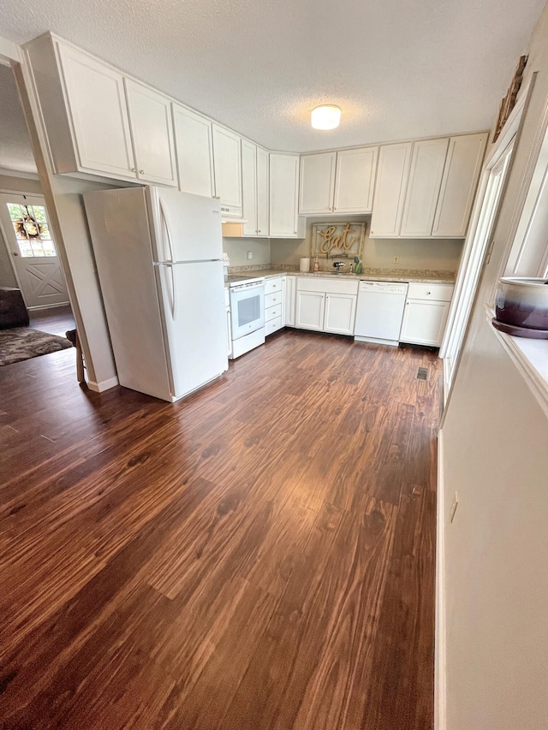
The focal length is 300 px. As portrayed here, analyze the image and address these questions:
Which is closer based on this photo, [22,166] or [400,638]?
[400,638]

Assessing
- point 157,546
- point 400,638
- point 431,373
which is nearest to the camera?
point 400,638

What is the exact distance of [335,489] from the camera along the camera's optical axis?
1714 mm

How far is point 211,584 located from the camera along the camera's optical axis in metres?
1.24

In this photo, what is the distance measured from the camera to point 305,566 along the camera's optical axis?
1.31 meters

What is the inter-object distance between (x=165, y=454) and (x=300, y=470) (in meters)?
0.90

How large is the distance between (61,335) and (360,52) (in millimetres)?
4549

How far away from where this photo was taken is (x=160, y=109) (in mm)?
2473

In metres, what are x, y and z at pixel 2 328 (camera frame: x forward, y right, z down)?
(4.48, -4.10, -0.55)

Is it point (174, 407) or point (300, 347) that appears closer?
point (174, 407)

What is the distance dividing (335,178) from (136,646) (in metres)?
4.68

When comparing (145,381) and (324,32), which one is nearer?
(324,32)

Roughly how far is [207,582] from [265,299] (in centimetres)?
327

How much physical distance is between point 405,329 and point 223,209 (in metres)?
2.68

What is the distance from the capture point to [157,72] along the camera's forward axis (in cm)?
218

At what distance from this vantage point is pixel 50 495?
1667 mm

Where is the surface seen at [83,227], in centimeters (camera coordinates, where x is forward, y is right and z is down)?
(242, -155, -112)

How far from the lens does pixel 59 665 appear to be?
1.00 meters

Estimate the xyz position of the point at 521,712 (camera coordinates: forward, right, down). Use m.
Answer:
(0.48, 0.40, 0.56)

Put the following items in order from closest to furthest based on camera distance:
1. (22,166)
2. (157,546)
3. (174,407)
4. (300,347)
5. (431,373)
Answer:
1. (157,546)
2. (174,407)
3. (431,373)
4. (300,347)
5. (22,166)

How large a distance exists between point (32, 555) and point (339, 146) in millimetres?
4743

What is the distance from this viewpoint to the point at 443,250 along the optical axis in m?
3.92

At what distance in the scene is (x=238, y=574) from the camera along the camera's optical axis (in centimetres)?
127
